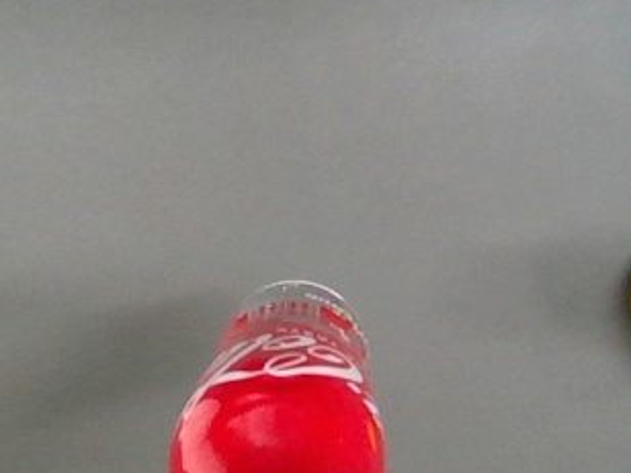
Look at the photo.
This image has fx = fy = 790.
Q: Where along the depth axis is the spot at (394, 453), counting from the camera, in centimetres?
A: About 51.0 centimetres from the camera.
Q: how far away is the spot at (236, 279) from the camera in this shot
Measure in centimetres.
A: Approximately 47.9 centimetres.
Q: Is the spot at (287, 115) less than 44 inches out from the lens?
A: yes
